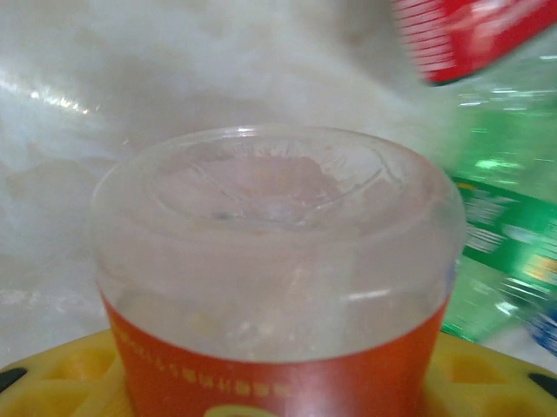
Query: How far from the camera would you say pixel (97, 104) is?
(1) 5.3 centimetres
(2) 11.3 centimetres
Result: (2) 11.3 centimetres
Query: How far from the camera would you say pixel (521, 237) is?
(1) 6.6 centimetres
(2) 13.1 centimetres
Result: (2) 13.1 centimetres
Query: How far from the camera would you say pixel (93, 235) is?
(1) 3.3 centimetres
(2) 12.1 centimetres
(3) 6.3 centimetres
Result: (2) 12.1 centimetres
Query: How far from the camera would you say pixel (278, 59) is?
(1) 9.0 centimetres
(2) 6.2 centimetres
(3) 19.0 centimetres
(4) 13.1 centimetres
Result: (4) 13.1 centimetres
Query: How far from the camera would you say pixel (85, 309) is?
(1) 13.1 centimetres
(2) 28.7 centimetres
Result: (1) 13.1 centimetres
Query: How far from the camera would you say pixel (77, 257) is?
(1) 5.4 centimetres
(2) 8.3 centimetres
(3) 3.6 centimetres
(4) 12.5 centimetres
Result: (4) 12.5 centimetres
